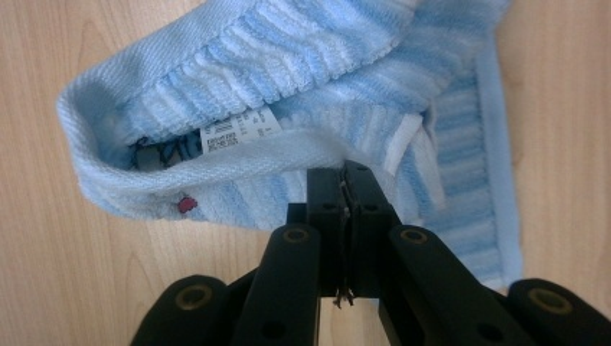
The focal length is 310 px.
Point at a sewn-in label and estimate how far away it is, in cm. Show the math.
Position in the image: (251, 126)
Opposite edges: (202, 139), (275, 118)
Apparent span = √((275 − 202)² + (139 − 118)²) = 76 px
Real span ≈ 3.3 cm
Distance from the camera = focal length × real span / apparent span = 310 × 3.3 / 76 = 13.5 cm
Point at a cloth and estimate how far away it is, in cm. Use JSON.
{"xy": [278, 39], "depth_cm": 14.3}
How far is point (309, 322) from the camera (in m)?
0.05
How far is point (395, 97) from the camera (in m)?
0.15
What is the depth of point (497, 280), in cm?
18.5
